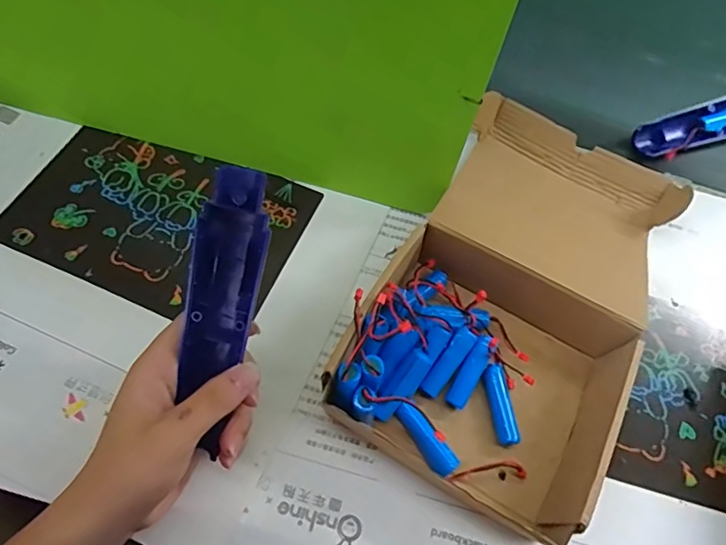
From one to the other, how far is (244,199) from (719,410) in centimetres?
36.4

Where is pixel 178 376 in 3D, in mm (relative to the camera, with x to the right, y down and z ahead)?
(-103, 58, 303)

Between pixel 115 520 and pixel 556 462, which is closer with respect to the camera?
pixel 115 520

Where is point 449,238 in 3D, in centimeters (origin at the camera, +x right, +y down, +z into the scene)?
(6.3, -2.6, 38.9)

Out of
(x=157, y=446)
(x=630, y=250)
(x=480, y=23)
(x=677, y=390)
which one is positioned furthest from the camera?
(x=480, y=23)

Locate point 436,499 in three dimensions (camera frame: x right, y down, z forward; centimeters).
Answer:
(4.6, 14.2, 34.7)

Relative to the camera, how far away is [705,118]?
0.496m

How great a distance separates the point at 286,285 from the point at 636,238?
287 mm

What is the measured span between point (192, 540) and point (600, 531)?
0.251 metres

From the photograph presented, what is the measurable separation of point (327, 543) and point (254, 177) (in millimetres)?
220

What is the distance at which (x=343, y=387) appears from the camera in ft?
1.059

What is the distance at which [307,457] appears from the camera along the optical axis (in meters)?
0.350

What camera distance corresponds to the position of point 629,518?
0.355 meters

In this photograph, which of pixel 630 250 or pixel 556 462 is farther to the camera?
pixel 630 250

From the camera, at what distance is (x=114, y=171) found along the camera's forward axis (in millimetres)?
419

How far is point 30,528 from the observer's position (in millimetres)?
287

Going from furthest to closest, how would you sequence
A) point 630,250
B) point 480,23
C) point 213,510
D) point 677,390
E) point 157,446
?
point 480,23 > point 630,250 > point 677,390 > point 213,510 > point 157,446

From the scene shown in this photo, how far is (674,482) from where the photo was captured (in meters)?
0.369

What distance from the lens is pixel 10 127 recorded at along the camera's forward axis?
421 millimetres

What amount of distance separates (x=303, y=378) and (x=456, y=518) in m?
0.131

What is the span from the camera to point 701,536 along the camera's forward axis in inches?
13.98

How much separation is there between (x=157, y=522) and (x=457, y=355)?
21.0cm

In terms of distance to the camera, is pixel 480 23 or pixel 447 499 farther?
pixel 480 23
